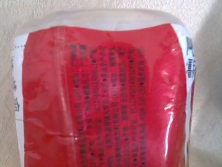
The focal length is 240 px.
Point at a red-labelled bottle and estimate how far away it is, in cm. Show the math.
Location: (100, 123)
Opposite edges: (17, 137), (189, 137)
Size in pixels = 189 − 17 = 172 px
True size ≈ 5.1 cm
Distance from the camera = focal length × true size ÷ size in pixels = 240 × 5.1 ÷ 172 = 7.1 cm
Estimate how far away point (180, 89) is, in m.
0.067
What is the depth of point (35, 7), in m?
0.111
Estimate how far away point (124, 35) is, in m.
0.068
